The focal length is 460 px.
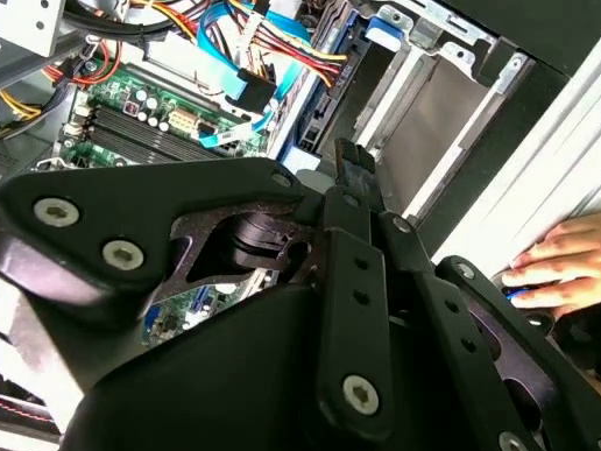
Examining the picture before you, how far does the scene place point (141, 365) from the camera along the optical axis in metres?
0.064

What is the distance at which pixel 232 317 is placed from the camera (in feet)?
0.258

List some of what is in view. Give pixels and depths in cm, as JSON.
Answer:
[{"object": "disk", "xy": [326, 100], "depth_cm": 23.2}]

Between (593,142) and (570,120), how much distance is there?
34mm

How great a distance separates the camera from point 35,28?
0.677ft

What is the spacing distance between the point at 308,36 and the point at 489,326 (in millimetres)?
209

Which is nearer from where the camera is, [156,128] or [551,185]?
[156,128]

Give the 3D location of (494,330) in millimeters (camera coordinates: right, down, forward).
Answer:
(47, 25, 110)

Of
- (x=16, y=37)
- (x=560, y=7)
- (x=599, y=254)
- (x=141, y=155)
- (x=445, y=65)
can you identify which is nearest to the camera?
(x=560, y=7)

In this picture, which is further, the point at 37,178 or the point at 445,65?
the point at 445,65

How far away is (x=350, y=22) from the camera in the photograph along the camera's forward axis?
0.717ft

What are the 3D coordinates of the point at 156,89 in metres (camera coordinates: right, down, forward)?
(-0.116, -0.110, 0.370)

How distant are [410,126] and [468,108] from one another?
0.096 m

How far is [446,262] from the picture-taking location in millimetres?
124

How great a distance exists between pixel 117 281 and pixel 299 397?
32 mm

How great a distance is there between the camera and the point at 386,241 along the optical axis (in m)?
0.126

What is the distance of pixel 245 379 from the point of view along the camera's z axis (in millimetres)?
69

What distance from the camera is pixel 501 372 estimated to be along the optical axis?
107 mm
